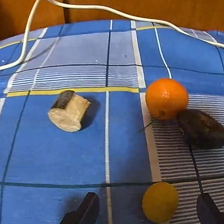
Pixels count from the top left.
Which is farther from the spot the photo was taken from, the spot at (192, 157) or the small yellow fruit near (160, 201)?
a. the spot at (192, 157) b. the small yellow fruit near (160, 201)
a
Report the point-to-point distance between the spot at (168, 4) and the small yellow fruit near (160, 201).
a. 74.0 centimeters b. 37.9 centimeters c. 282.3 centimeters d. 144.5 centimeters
b
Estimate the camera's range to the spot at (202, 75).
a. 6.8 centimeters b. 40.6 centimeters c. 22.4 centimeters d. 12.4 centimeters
c
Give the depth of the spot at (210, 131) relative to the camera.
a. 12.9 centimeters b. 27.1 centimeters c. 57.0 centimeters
a
